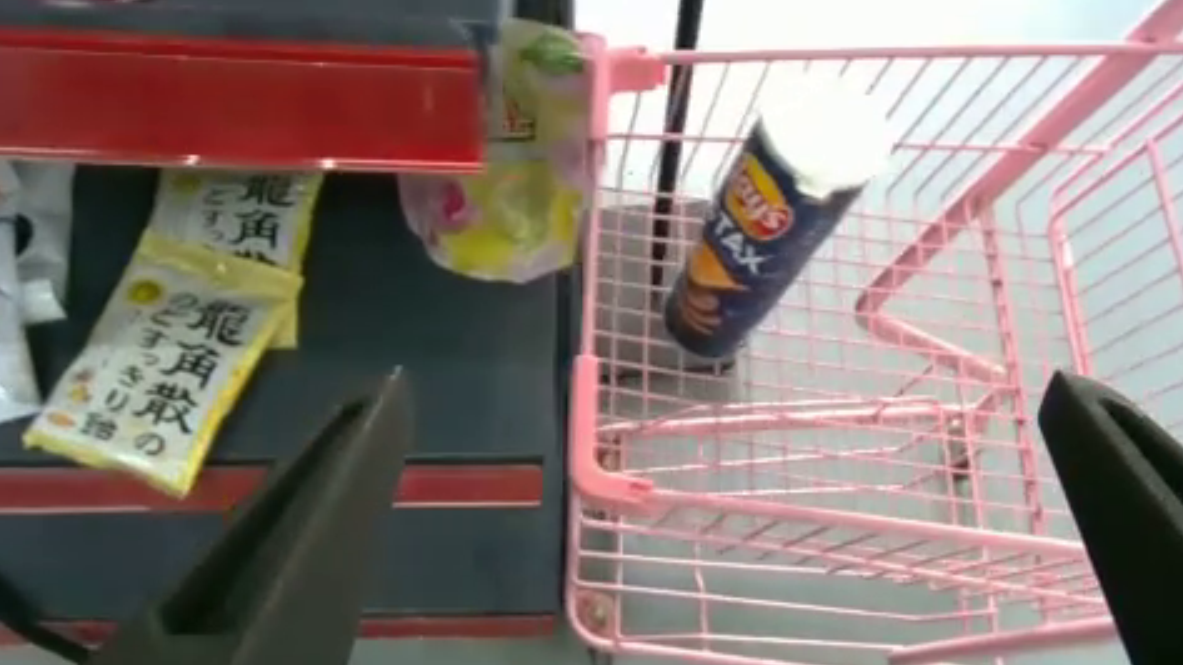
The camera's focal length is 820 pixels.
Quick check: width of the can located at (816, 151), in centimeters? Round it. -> 6 cm
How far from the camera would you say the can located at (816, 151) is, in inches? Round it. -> 16 in
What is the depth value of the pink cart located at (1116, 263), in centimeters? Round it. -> 144 cm
